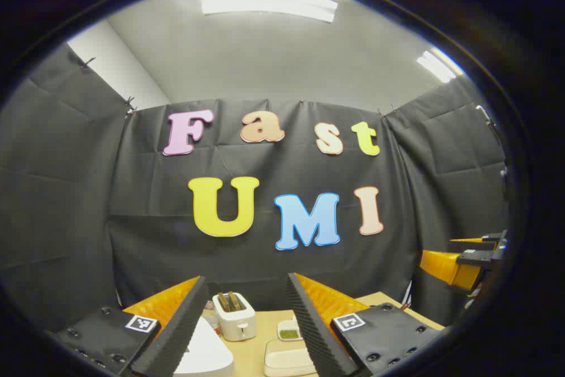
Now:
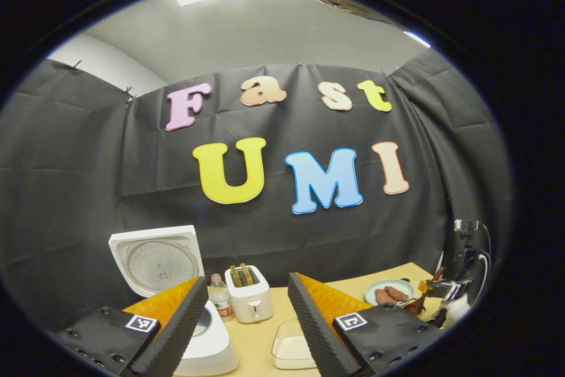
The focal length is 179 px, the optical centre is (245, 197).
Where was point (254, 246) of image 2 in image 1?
[238, 275]
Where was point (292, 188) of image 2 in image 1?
[278, 227]
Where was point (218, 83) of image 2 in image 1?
[221, 112]
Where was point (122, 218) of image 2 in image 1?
[109, 236]
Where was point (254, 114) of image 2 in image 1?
[251, 152]
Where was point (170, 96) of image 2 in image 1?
[171, 117]
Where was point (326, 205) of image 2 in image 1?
[306, 243]
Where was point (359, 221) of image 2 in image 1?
[335, 258]
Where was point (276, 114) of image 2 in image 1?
[272, 154]
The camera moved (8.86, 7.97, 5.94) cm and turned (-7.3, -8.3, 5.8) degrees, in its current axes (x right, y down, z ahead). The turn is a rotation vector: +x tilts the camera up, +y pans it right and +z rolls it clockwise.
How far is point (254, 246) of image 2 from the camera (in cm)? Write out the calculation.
In image 1: (238, 275)
Lens distortion: too large to triangulate
Depth ≈ 84.9 cm
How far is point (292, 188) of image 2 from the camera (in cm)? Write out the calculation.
In image 1: (278, 227)
Lens distortion: small
With the camera's turn undone = (278, 227) rotated by (7.3, 8.3, -5.8) degrees = (307, 200)
Parallax in x = 307 - 292 = 15 px
Pixels from centre = 307 - 245 = 62 px
Depth = (focal length · move right - pixels from centre · move ahead) / parallax = (179 · 8.86 - 62 · 5.94) / 15 = (1585.94 - 368.28) / 15 = 1217.66 / 15 = 81.2 cm
